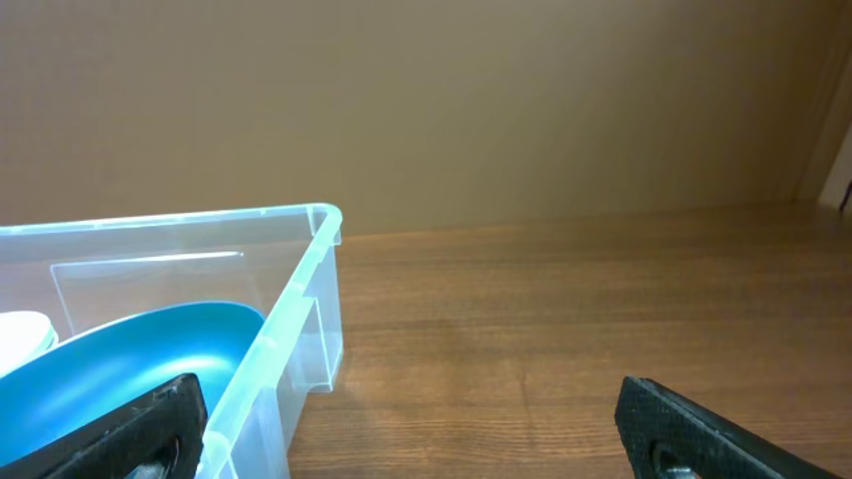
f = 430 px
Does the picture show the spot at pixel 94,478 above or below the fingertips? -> below
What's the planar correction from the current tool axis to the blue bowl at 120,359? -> 240 mm left, then 157 mm down
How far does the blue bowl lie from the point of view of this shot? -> around 338 mm
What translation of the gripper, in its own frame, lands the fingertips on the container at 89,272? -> 317 mm left, then 126 mm down, then 281 mm forward
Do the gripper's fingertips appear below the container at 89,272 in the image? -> yes
